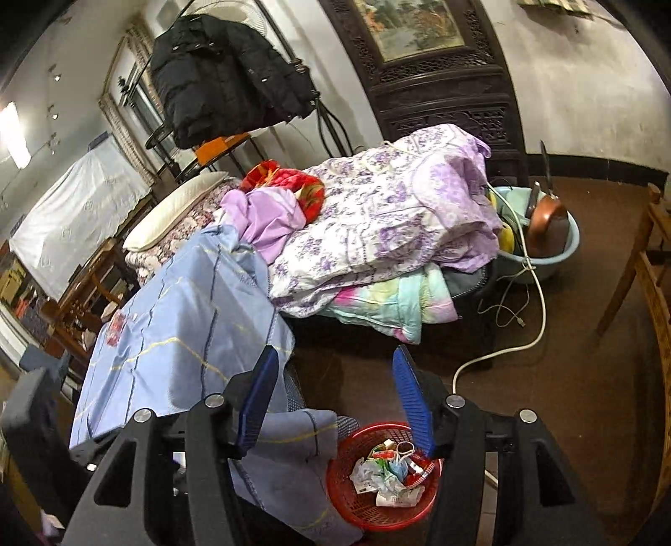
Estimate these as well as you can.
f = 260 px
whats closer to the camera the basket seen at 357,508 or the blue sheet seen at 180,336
The blue sheet is nearer.

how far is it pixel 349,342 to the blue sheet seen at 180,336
Looks like 56.9 cm.

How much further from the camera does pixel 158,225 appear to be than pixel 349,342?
Around 27.4 cm deeper.

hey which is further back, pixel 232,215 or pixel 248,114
Pixel 248,114 is deeper.

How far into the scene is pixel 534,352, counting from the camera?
It's 50.7 cm away.

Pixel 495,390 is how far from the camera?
50.4 cm from the camera.

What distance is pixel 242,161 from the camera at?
Pixel 242,161 sits about 164.6 cm away.

